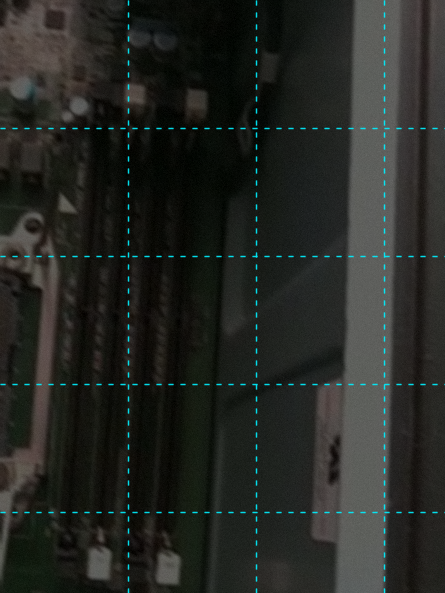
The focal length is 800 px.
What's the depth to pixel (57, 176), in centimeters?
26.7
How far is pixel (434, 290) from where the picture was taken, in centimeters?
12.0
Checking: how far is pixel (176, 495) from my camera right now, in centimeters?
24.7
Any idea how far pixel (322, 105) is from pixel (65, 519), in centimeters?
14.0
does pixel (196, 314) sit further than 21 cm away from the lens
Yep.
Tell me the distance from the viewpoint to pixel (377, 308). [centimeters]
11.8
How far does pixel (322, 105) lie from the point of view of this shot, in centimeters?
19.0
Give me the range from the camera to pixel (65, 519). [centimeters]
23.7
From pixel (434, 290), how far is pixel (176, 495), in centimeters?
14.9
